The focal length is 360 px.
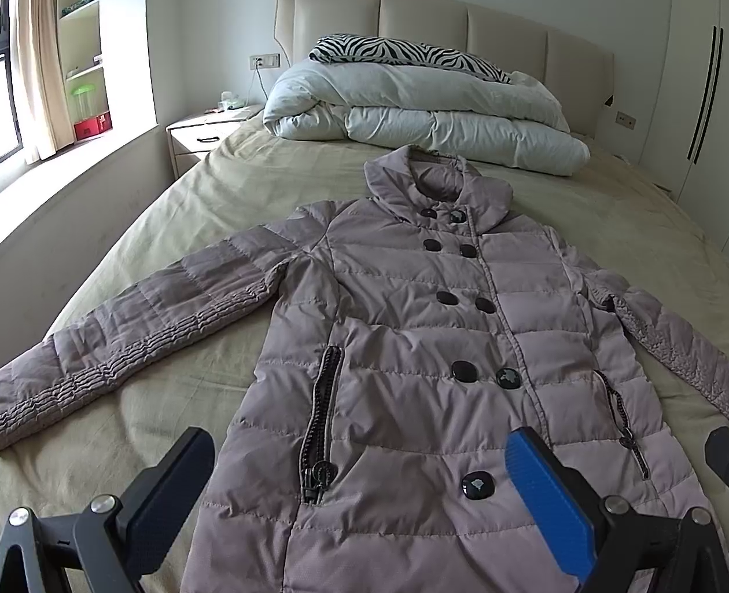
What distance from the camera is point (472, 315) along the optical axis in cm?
38.3

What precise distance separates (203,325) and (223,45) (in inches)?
76.67

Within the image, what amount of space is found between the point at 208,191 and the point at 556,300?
0.630 meters

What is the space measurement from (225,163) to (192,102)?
1.436 m

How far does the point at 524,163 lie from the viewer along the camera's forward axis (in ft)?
2.879

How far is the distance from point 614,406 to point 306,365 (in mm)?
336

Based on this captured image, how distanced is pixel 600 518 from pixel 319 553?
0.187m

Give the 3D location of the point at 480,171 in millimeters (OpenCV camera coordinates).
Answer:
(300, -329, 847)

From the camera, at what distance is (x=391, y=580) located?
0.166 m

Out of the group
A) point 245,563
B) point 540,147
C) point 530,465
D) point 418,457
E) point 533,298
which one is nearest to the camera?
point 530,465

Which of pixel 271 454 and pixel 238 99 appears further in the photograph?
pixel 238 99

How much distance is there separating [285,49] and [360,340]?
1.760 m

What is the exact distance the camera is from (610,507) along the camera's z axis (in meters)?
0.059

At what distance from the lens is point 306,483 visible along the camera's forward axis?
22.2 centimetres

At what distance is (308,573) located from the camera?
168mm

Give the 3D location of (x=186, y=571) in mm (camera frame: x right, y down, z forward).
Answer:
(-119, 180, 160)

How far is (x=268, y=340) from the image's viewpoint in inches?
13.42

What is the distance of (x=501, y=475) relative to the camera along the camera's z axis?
9.55 inches

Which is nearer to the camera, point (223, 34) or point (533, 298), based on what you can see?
point (533, 298)

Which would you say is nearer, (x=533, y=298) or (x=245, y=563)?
(x=245, y=563)

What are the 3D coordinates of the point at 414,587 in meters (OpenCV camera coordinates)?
(0.032, 0.179, 0.163)

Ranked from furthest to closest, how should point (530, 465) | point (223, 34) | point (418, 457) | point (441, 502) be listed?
point (223, 34)
point (418, 457)
point (441, 502)
point (530, 465)

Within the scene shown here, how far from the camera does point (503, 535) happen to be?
0.197 metres
